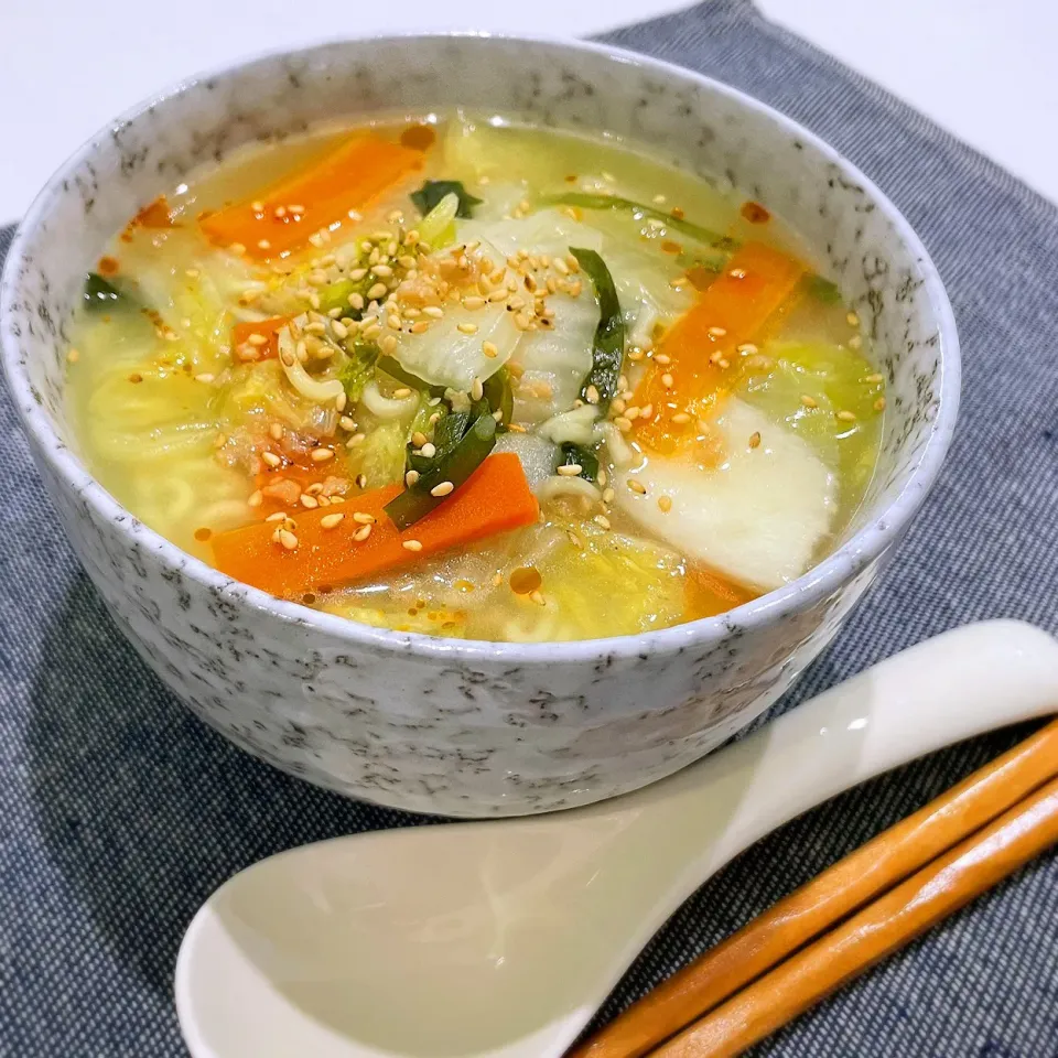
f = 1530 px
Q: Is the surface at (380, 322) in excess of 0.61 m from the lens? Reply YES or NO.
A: NO.
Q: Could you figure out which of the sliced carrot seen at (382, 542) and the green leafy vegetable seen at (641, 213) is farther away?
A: The green leafy vegetable sits farther back.
